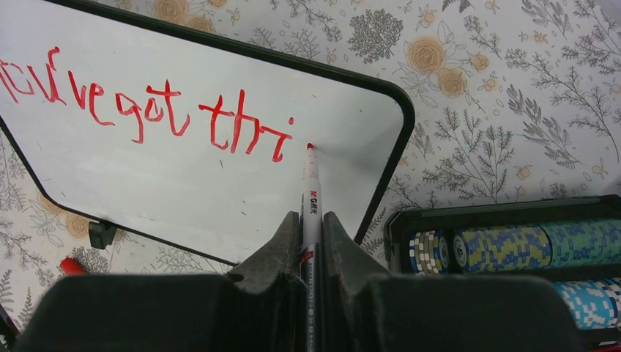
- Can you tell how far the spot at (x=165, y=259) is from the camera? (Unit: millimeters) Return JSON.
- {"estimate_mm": 333}
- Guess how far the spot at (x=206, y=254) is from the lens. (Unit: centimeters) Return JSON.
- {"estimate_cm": 30}
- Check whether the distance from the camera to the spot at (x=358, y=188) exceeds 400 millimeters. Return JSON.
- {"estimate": false}
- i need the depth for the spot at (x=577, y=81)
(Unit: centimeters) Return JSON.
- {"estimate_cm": 33}
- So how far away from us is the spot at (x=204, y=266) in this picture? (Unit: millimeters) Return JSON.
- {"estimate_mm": 331}
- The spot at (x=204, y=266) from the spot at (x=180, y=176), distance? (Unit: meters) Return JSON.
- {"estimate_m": 0.13}
